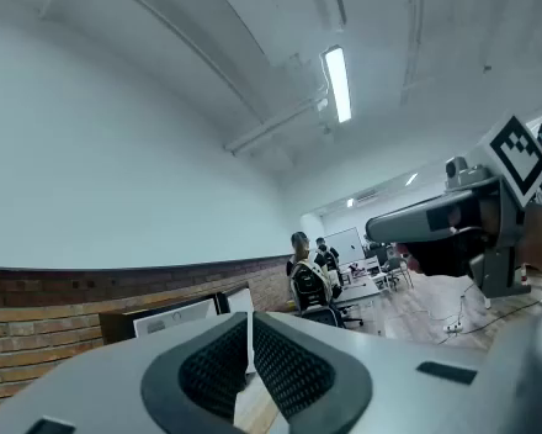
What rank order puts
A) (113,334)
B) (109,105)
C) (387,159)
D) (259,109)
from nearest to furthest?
1. (113,334)
2. (109,105)
3. (259,109)
4. (387,159)

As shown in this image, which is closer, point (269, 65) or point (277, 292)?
point (269, 65)

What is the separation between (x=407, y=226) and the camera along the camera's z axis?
14.7 cm

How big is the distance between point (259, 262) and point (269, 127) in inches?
61.81

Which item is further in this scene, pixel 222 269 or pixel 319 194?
pixel 319 194

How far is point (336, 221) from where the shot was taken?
5467mm

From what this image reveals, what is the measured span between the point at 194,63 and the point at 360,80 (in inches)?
82.82

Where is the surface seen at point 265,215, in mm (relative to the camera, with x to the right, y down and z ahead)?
(-73, -26, 2500)

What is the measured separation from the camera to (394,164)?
2.92m

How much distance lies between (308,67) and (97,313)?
8.075 feet

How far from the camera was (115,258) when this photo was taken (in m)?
0.66

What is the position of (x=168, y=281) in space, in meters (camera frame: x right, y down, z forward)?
(-0.633, 0.402, 1.006)

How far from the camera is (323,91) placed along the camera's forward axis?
1671 mm

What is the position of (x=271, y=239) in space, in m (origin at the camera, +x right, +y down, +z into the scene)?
(0.010, 0.299, 2.421)

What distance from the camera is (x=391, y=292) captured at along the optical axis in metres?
3.52

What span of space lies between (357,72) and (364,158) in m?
1.47

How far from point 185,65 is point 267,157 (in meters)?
1.89

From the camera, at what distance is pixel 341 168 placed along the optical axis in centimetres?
323.9

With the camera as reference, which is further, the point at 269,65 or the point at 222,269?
the point at 269,65

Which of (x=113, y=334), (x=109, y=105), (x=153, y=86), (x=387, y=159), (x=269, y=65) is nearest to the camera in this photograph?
(x=113, y=334)

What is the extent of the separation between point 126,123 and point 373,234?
1385mm

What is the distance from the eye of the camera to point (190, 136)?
4.964 feet

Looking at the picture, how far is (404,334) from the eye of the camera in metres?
1.87
